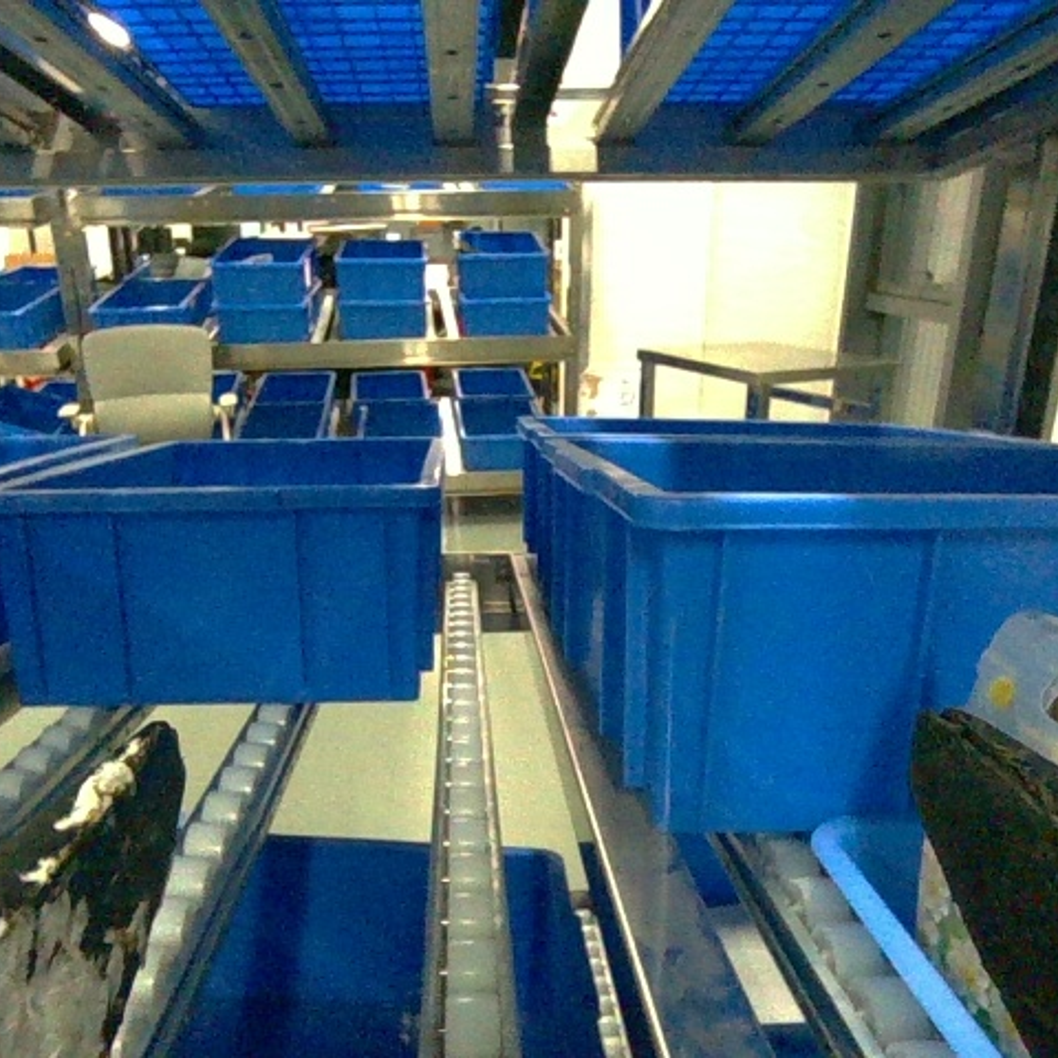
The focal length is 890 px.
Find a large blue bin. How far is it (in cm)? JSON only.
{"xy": [265, 571], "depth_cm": 66.0}
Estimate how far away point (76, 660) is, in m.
0.671
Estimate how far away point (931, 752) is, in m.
0.105
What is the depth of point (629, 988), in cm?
35.1
